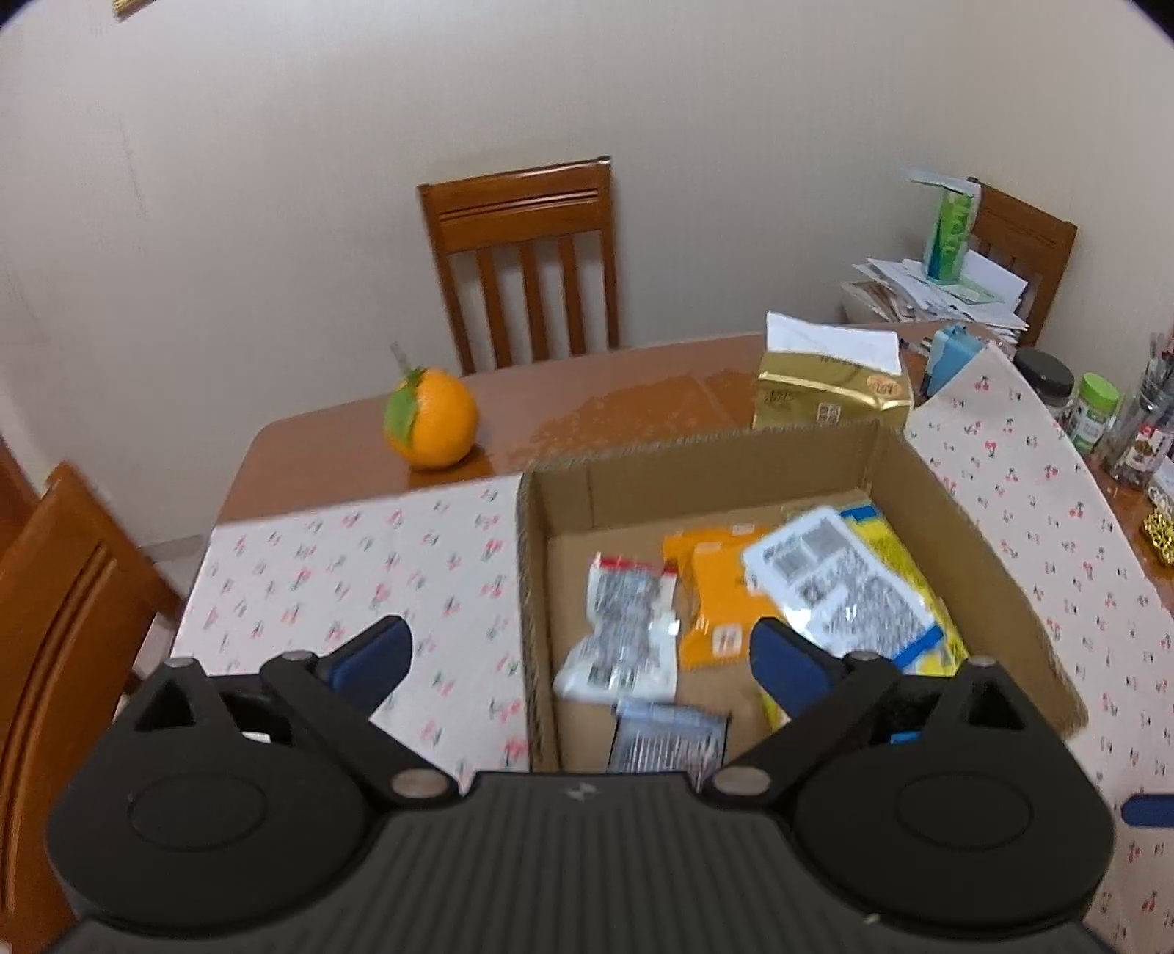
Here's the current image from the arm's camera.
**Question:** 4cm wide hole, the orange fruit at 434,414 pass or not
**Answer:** no

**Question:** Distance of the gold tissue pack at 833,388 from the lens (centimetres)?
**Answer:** 39.3cm, roughly.

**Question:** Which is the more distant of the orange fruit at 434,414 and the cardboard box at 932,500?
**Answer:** It would be the orange fruit.

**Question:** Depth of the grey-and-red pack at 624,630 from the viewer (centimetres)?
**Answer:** Somewhere near 27.9cm.

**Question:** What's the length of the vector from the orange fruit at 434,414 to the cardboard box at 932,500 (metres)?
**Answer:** 0.361m or so.

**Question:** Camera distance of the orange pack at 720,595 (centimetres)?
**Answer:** 28.1cm, roughly.

